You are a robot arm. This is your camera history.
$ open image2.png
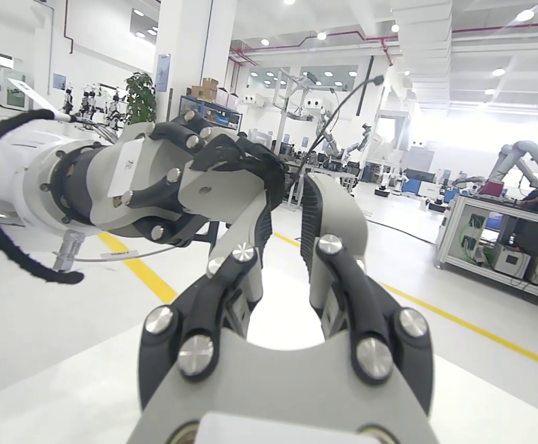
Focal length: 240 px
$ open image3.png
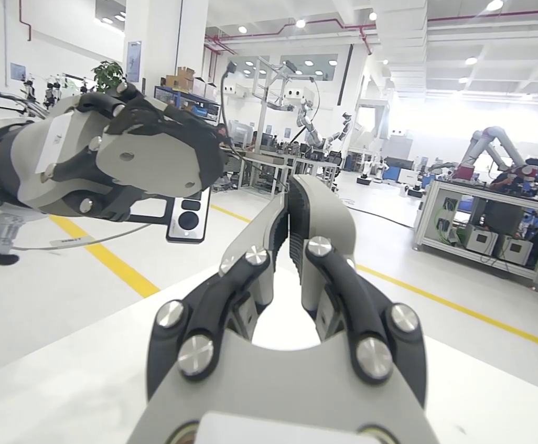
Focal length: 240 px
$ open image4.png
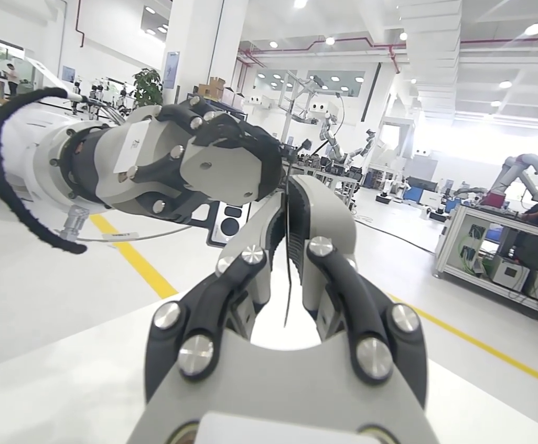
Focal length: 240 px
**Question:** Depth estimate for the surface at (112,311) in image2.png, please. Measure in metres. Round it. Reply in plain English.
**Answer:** The photo places the surface at (112,311) in image2.png at a depth of 1.4 m.

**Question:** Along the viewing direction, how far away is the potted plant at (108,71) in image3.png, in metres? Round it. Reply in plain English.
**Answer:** The distance from the camera to the potted plant at (108,71) in image3.png is 4.3 m.

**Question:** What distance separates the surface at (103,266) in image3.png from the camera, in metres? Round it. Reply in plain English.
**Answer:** The surface at (103,266) in image3.png lies at roughly 1.7 m from the camera.

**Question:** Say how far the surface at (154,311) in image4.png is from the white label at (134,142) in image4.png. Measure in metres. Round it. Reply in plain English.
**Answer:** The estimated distance from the white label at (134,142) in image4.png to the surface at (154,311) in image4.png is 0.4 m.

